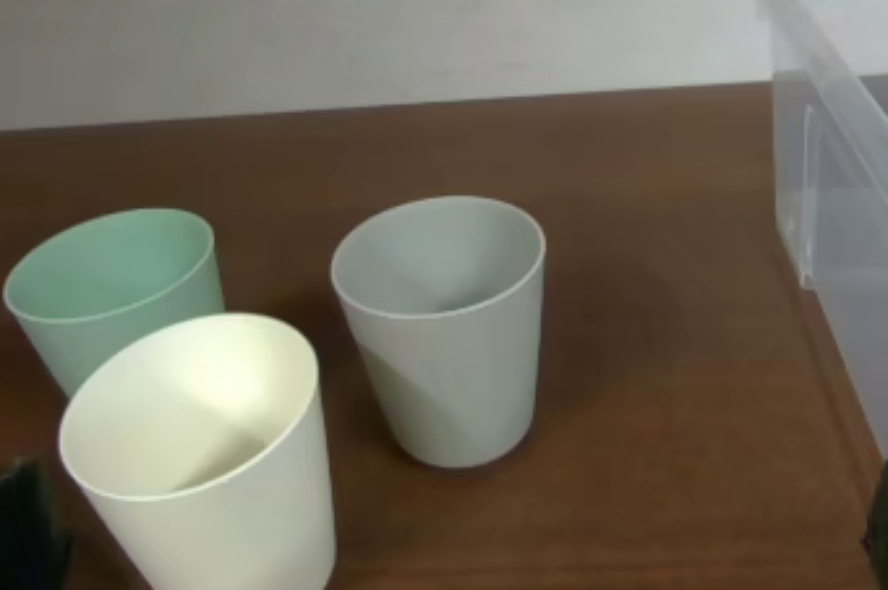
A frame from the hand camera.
the grey cup located at column 440, row 259 length: 10.2 centimetres
